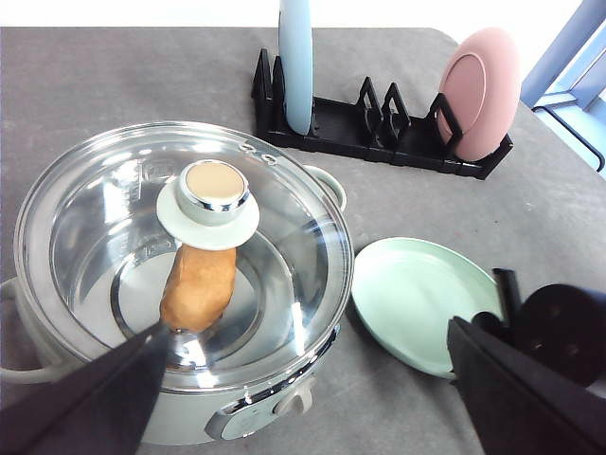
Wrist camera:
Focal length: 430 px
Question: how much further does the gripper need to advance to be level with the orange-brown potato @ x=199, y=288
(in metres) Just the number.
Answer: 0.197

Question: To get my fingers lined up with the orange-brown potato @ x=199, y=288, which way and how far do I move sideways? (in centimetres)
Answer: left by 8.9

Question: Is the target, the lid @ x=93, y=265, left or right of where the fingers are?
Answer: left

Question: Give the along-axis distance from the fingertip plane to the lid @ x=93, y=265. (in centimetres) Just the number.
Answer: 23.6

